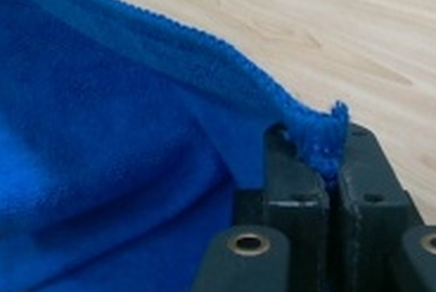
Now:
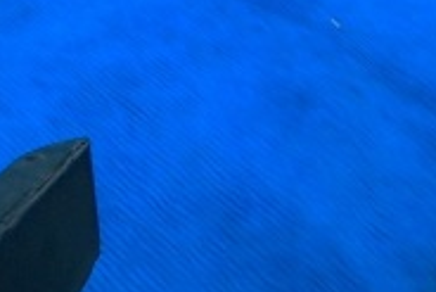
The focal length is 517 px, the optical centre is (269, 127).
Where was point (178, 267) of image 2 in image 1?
out of view
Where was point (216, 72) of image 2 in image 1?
out of view
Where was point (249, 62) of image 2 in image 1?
out of view
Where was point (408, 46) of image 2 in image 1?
out of view
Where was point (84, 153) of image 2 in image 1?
on the gripper
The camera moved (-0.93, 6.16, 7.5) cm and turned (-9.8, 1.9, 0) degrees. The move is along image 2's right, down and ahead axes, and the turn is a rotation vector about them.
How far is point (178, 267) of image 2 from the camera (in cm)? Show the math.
Same point in image 1: out of view, so can't triangulate
Estimated depth ≈ 13.6 cm
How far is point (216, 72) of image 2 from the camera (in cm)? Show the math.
Same point in image 1: out of view, so can't triangulate
Estimated depth ≈ 17.1 cm
